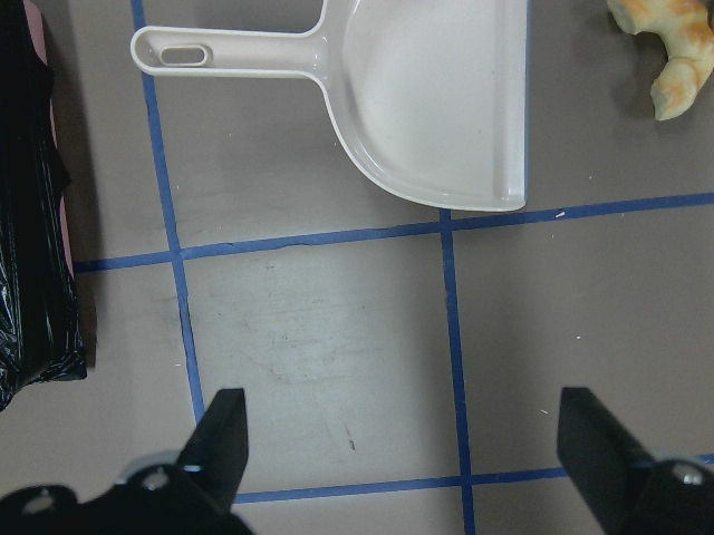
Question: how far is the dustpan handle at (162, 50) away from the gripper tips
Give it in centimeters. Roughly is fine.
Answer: I estimate 31 cm.

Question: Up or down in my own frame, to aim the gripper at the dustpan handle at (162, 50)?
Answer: Go up.

